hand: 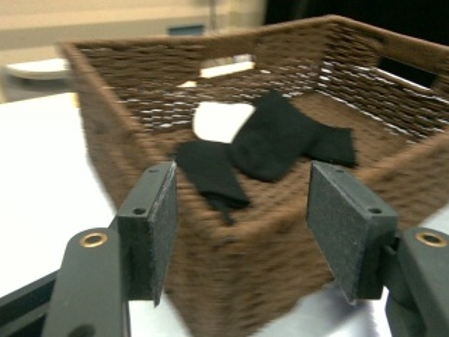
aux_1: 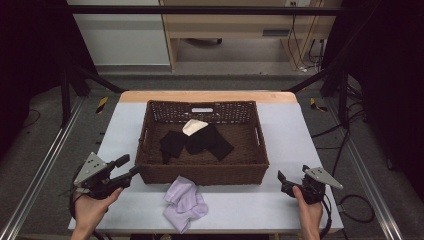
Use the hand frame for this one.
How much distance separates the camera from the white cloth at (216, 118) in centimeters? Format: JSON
{"value_cm": 37.9}
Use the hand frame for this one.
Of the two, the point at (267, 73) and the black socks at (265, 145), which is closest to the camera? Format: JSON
{"value": "black socks at (265, 145)"}
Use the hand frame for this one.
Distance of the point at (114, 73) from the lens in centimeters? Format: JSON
{"value_cm": 30.7}
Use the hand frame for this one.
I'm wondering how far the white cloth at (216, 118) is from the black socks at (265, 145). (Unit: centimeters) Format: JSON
{"value_cm": 7.5}
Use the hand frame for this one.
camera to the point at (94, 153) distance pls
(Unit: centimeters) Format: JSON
{"value_cm": 28.1}
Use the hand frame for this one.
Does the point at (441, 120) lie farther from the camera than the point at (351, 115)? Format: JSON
{"value": false}
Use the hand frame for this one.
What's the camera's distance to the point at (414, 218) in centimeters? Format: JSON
{"value_cm": 26.1}
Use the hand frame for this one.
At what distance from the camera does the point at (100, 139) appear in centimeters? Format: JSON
{"value_cm": 24.2}
